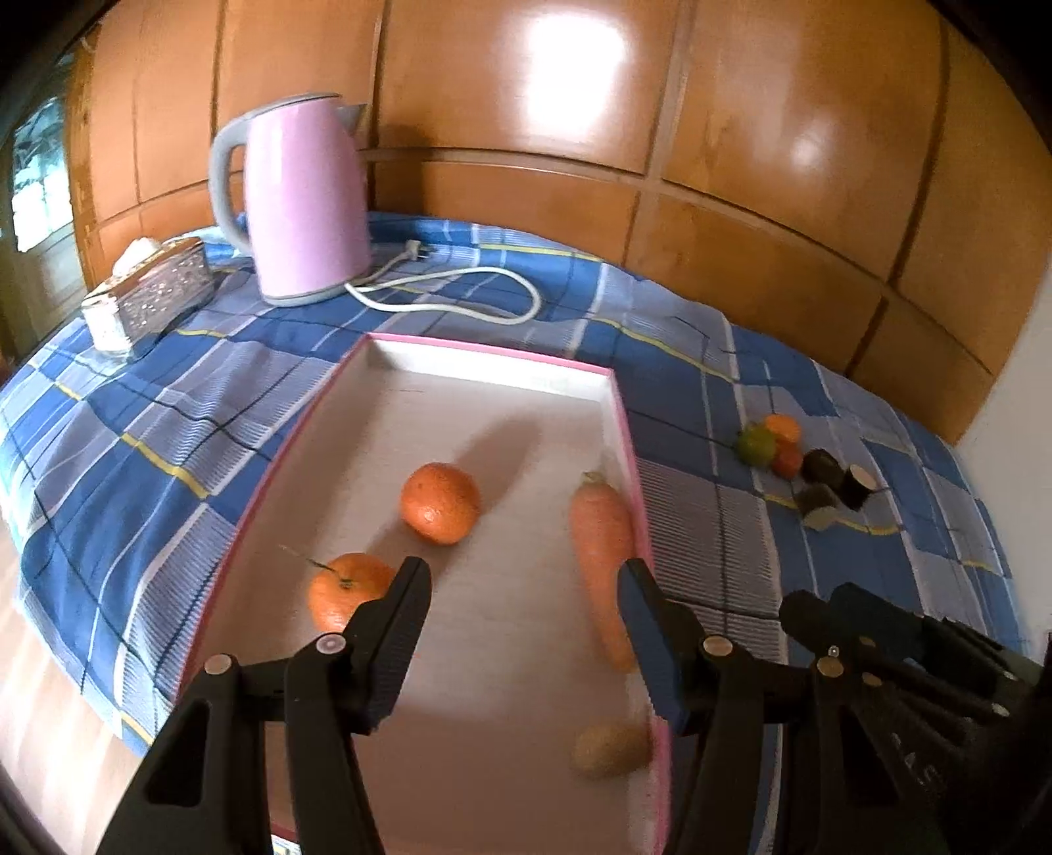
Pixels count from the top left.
### How wide do my fingers need to spread to hold the round orange fruit at x=440, y=503?
Somewhere near 3.7 cm.

### How far away from the viewer does the round orange fruit at x=440, y=503 sit?
The camera is 17.6 cm from the round orange fruit at x=440, y=503.

### Tell me how far it is between the round orange fruit at x=440, y=503 and the carrot at x=600, y=521.
Roughly 7.6 cm in a straight line.

### Could you estimate how far the pink-edged white tray at x=509, y=675 is from the camera?
Looks like 15.4 cm.

